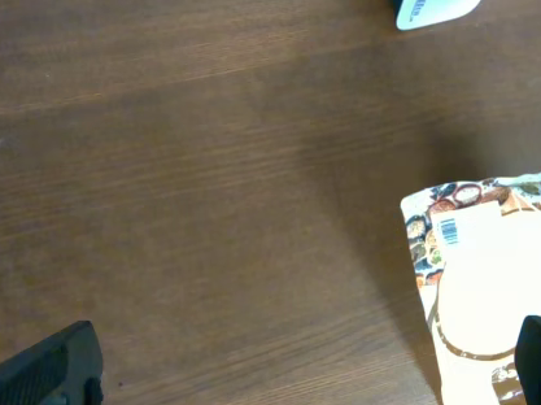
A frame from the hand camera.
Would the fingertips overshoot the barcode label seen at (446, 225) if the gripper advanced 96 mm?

No.

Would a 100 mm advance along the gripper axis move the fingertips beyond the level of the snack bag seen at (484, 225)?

No.

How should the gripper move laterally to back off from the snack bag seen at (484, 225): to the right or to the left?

Left.

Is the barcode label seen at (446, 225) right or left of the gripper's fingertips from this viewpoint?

Right.

